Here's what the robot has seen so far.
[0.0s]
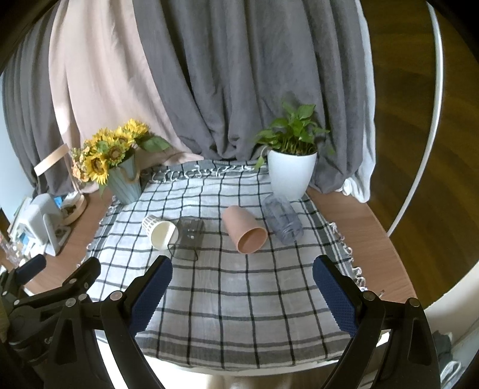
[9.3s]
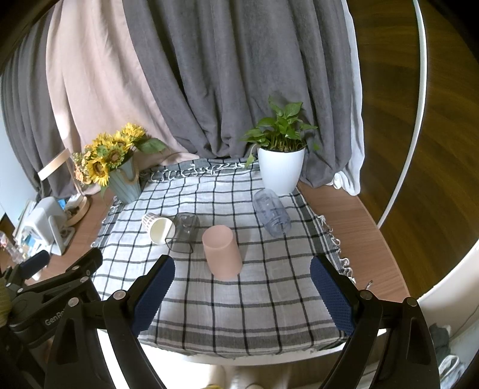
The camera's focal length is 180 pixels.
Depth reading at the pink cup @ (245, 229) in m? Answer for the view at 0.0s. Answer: 0.363
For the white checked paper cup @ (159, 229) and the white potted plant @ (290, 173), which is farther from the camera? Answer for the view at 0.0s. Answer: white potted plant
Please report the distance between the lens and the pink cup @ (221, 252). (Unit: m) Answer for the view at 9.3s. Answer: 0.311
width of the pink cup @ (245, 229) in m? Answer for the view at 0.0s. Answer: 0.068
